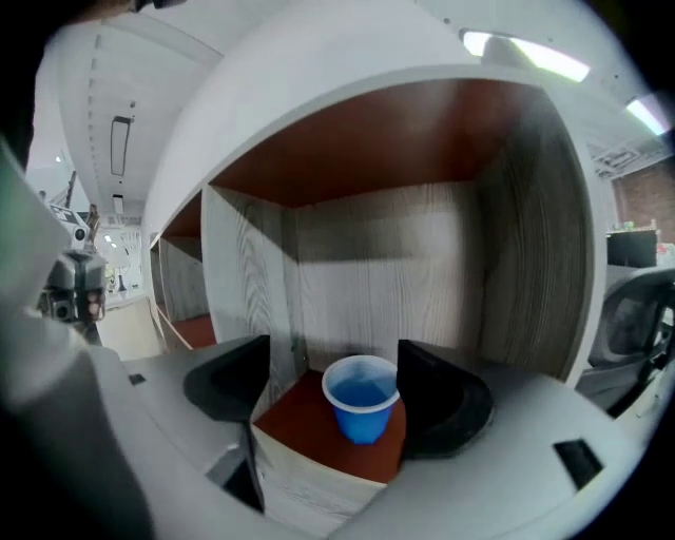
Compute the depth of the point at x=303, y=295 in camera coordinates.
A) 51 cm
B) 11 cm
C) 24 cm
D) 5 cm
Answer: C
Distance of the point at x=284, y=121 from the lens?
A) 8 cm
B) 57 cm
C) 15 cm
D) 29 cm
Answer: A
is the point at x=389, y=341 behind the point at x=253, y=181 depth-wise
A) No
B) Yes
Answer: B
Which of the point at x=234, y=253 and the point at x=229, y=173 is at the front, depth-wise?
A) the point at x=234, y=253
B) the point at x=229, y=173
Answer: B
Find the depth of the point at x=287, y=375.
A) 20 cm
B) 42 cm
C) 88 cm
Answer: A
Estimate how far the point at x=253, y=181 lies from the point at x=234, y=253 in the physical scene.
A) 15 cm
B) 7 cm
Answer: B
